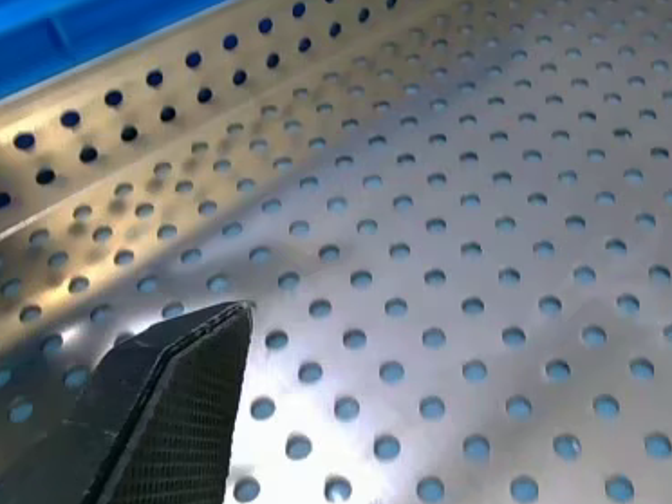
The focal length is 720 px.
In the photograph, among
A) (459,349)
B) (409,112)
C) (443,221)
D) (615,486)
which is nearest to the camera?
(615,486)

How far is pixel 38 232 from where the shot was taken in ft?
0.801

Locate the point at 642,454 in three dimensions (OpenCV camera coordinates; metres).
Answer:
(0.072, 0.048, 0.162)

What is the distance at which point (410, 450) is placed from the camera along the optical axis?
0.172 metres

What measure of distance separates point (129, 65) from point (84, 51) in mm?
15

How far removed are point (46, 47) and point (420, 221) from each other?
0.429 ft

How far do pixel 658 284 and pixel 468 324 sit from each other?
56mm

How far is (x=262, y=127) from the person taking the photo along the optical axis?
268 mm

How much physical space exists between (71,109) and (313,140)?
0.262 feet

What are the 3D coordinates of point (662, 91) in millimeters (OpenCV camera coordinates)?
(121, -60, 253)

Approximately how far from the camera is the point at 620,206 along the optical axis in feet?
0.709

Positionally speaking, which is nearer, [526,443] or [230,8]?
[526,443]

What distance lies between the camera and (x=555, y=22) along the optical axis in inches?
11.57

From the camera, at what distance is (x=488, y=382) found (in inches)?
7.15

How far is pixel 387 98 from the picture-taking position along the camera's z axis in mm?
270

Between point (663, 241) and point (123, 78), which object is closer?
point (663, 241)

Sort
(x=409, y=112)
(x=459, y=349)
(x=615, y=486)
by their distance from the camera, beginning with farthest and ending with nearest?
1. (x=409, y=112)
2. (x=459, y=349)
3. (x=615, y=486)

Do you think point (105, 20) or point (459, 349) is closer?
point (459, 349)

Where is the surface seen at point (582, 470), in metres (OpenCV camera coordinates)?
(0.058, 0.051, 0.162)

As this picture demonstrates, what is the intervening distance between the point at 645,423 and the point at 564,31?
0.181 m

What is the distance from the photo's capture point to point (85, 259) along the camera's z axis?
23.3cm

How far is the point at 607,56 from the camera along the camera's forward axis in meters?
0.271

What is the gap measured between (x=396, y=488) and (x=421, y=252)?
0.245 ft
